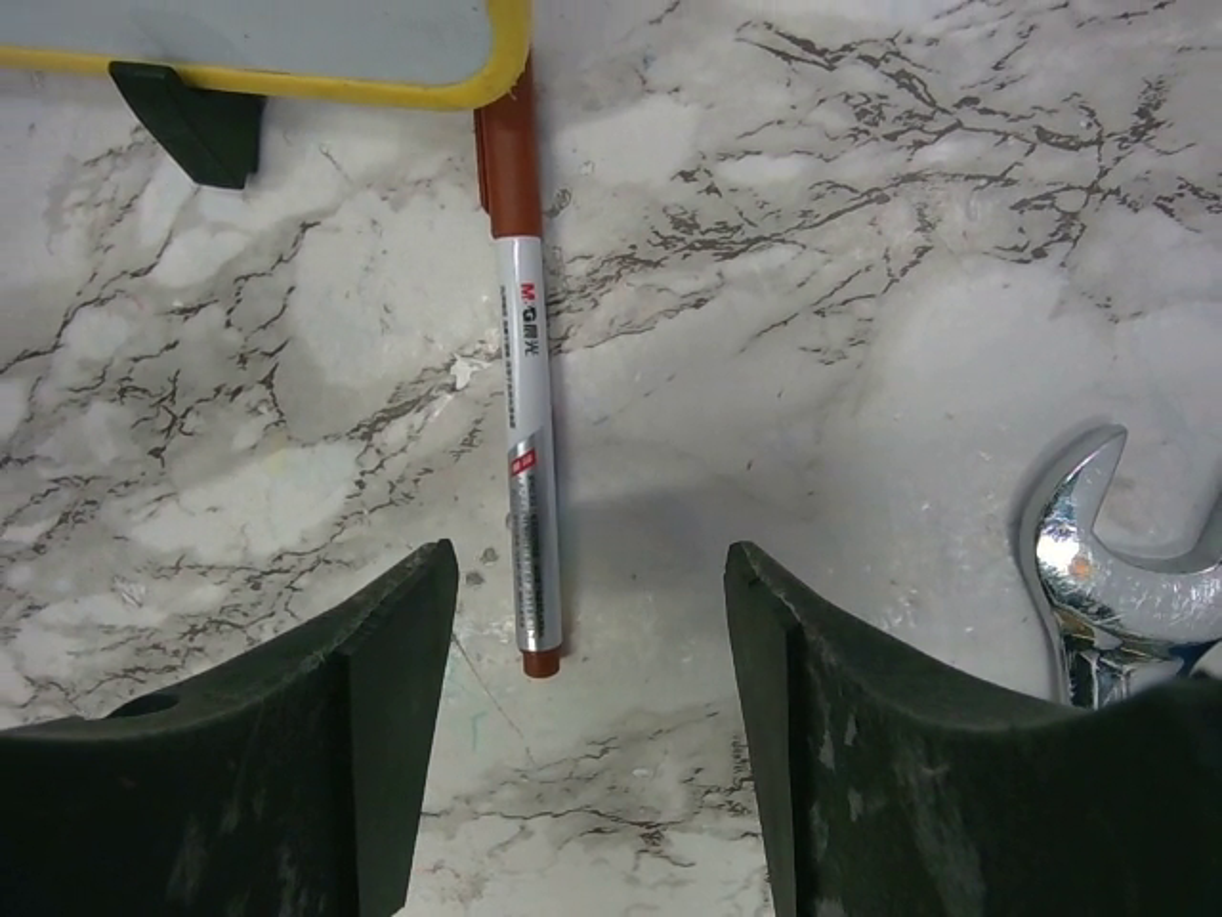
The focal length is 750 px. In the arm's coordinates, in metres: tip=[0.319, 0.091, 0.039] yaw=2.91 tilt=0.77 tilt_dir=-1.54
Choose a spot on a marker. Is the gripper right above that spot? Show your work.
Marker: at (506, 151)
Where the gripper would land: (619, 533)
Error right in the picture ~ -0.020 m
Error up in the picture ~ 0.083 m
Picture right, in the arm's axes = (cos(yaw), sin(yaw)) = (cos(2.91), sin(2.91)) = (-0.973, 0.230)
Picture up, in the arm's axes = (-sin(yaw), cos(yaw)) = (-0.230, -0.973)
Move = error right * picture right + error up * picture up = -0.020 * (-0.973, 0.230) + 0.083 * (-0.230, -0.973) = (0.000, -0.085) m
New position = tip + move = (0.319, 0.091) + (0.000, -0.085) = (0.319, 0.006) m
Length of the move = sqrt(0.000**2 + (-0.085)**2) = 0.085 m
Lined up (within 0.02 m)? 0.085 >= 0.02, so no
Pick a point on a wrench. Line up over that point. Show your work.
Wrench: at (1131, 621)
Where the gripper would land: (619, 533)
Error right in the picture ~ 0.105 m
Error up in the picture ~ -0.012 m
Picture right, in the arm's axes = (cos(yaw), sin(yaw)) = (cos(2.91), sin(2.91)) = (-0.973, 0.230)
Picture up, in the arm's axes = (-sin(yaw), cos(yaw)) = (-0.230, -0.973)
Move = error right * picture right + error up * picture up = 0.105 * (-0.973, 0.230) + (-0.012) * (-0.230, -0.973) = (-0.099, 0.036) m
New position = tip + move = (0.319, 0.091) + (-0.099, 0.036) = (0.220, 0.127) m
Length of the move = sqrt((-0.099)**2 + 0.036**2) = 0.105 m
Lined up to begin with (within 0.02 m)? 0.105 >= 0.02, so no
